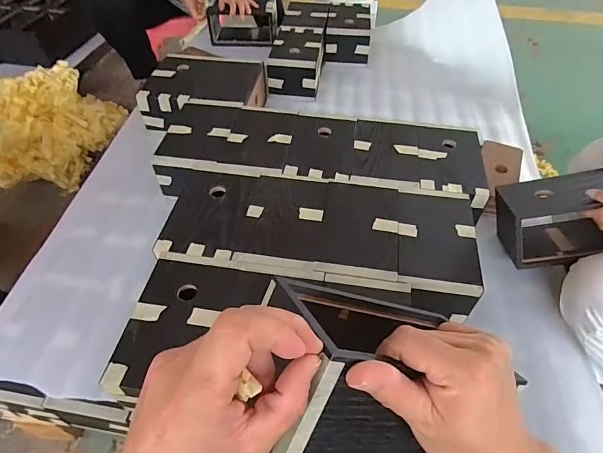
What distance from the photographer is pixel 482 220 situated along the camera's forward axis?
84.8 cm

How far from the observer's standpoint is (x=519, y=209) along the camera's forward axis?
2.478 feet

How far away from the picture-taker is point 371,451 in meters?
0.29

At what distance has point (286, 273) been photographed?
2.091ft

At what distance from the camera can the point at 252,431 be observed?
0.713ft

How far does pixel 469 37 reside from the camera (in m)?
1.33

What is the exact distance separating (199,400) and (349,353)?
101 millimetres

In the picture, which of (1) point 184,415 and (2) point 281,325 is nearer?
(1) point 184,415

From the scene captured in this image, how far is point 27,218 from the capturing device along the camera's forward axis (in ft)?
4.10

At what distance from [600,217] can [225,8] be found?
128.7 cm

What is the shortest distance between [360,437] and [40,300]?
67.3 cm

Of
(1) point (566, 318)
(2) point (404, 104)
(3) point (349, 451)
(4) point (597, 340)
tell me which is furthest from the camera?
(2) point (404, 104)

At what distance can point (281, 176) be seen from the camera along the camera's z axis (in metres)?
0.80

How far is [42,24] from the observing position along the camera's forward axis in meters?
1.66

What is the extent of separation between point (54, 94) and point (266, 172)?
0.81 meters

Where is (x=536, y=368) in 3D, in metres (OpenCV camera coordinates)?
(0.391, 0.236, 0.657)

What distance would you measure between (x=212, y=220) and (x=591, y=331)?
2.129 feet

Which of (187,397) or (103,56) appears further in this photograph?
(103,56)

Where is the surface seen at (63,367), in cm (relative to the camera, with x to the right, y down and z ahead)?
(-38.4, 22.7, 66.3)

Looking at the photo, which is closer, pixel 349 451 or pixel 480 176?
pixel 349 451

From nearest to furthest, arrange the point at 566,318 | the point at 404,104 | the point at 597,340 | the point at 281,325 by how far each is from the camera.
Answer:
the point at 281,325, the point at 597,340, the point at 566,318, the point at 404,104

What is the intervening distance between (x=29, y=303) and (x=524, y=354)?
0.86 meters

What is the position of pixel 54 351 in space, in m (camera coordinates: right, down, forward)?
(-0.404, 0.204, 0.674)
